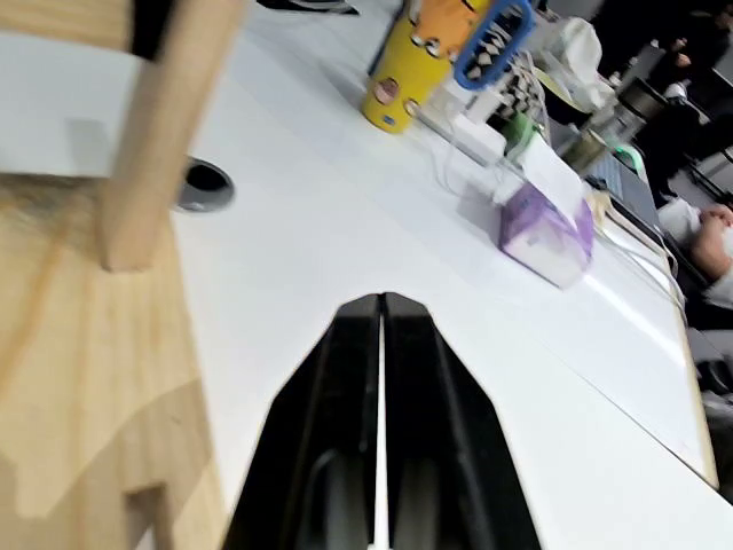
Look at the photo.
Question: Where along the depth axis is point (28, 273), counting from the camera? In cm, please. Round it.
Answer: 15cm

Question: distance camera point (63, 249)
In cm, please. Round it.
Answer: 16cm

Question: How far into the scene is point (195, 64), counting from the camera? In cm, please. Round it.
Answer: 12cm

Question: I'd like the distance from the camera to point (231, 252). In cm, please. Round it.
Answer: 23cm

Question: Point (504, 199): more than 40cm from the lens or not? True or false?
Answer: True

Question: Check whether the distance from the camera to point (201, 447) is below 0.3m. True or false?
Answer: True

